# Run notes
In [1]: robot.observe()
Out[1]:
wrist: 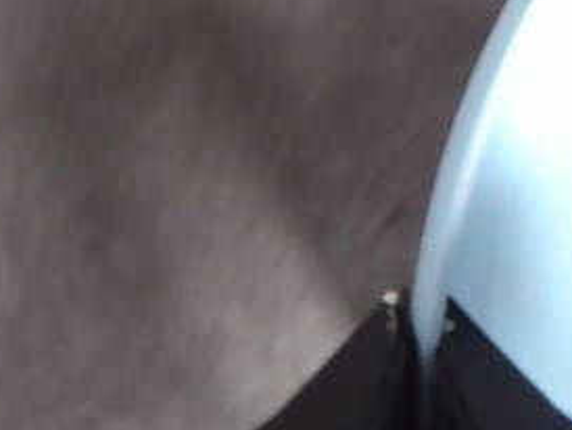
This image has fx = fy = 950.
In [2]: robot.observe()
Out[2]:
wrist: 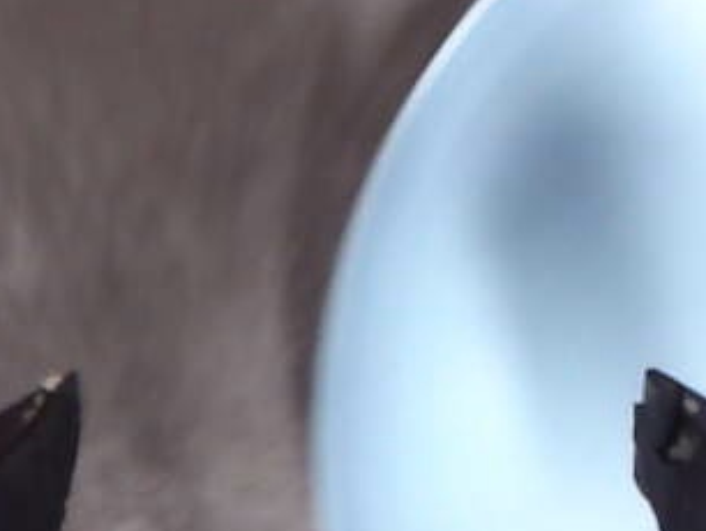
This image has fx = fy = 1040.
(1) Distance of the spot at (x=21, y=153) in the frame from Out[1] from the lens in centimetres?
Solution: approximately 24.8 centimetres
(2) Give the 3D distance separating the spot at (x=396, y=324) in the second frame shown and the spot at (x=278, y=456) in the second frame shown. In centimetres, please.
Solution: approximately 3.1 centimetres
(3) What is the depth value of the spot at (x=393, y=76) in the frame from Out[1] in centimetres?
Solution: approximately 24.5 centimetres
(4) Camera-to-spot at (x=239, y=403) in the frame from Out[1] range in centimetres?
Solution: approximately 23.5 centimetres
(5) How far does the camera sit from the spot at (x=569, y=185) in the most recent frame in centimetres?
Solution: approximately 18.3 centimetres
